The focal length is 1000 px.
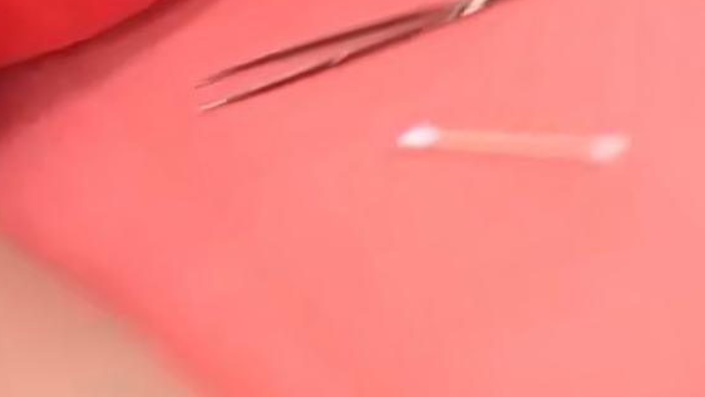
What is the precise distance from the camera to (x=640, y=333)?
0.328 m

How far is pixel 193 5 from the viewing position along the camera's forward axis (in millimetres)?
339

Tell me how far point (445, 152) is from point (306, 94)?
51 mm

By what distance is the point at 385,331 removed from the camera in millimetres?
323

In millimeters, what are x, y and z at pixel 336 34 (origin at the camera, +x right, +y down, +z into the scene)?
(-5, -56, 340)

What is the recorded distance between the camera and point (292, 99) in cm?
33.7

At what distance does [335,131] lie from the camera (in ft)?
1.098

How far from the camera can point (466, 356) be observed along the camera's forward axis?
0.323m

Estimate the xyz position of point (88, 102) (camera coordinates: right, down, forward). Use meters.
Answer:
(-0.088, -0.032, 0.330)

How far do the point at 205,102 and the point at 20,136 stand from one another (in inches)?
2.41

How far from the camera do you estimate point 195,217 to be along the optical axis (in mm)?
328

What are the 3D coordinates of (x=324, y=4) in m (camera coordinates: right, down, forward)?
(-0.010, -0.067, 0.343)

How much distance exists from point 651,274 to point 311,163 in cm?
11.6

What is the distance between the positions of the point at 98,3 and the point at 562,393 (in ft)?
0.615

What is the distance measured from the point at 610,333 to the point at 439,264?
5.9cm

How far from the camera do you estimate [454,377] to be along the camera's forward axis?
0.321 metres

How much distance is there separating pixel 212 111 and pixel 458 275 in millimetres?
99

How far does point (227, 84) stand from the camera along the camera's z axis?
1.112ft
